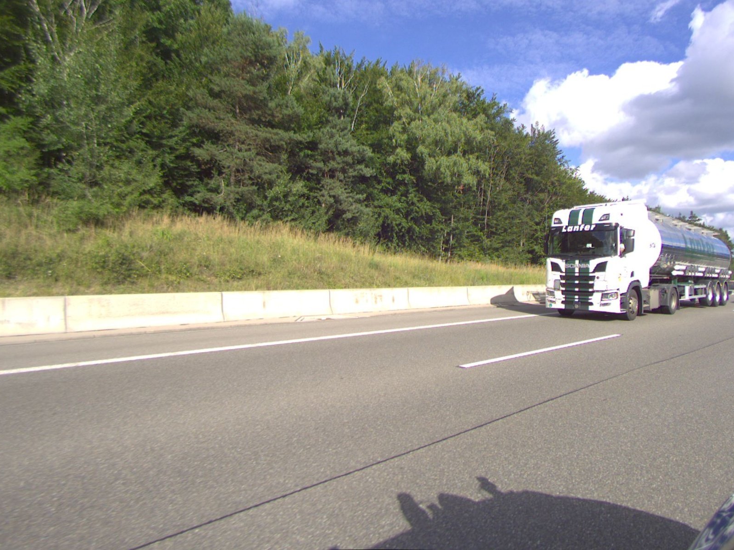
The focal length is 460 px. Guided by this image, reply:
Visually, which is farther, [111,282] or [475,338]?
[111,282]

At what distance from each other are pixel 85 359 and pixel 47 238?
9.14 meters

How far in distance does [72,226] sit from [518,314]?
1498 centimetres

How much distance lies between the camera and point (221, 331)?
430 inches

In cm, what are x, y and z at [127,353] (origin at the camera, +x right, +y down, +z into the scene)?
(-416, 131, 807)

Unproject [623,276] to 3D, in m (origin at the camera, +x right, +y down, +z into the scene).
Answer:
(7.83, 0.03, 13.64)

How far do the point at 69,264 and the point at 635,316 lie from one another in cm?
1744

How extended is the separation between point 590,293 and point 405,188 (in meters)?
24.1

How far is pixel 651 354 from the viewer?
7953 millimetres

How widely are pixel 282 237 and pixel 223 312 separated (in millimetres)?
8035

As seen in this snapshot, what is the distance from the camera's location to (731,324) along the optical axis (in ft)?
41.7

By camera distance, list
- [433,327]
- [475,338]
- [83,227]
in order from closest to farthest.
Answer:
[475,338] < [433,327] < [83,227]

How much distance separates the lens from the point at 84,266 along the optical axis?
46.3ft

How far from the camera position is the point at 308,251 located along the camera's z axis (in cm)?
1995

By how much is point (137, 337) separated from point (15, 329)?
236cm

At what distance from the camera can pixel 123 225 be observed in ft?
54.8

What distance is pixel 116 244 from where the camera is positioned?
15147mm

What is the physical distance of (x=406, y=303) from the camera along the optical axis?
1664 centimetres

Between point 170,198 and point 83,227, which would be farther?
point 170,198

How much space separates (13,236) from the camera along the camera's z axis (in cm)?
1396

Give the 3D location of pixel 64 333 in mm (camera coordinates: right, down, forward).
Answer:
(-6429, 1196, 9913)

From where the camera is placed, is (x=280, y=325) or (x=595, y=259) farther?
(x=595, y=259)

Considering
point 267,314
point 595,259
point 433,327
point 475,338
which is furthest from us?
point 595,259
